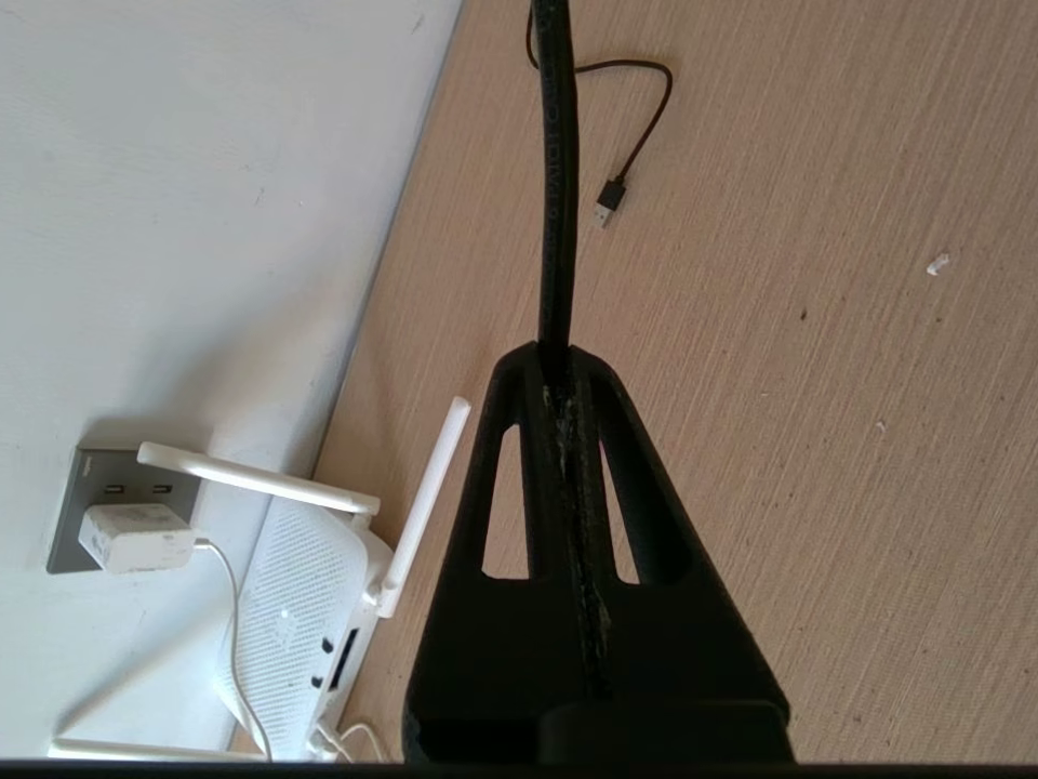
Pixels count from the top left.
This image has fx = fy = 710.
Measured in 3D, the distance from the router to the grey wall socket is 0.167 meters.
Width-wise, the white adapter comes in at 0.045 meters.
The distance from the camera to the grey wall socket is 0.439 meters.
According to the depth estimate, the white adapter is 0.433 meters from the camera.
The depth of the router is 0.507 meters.
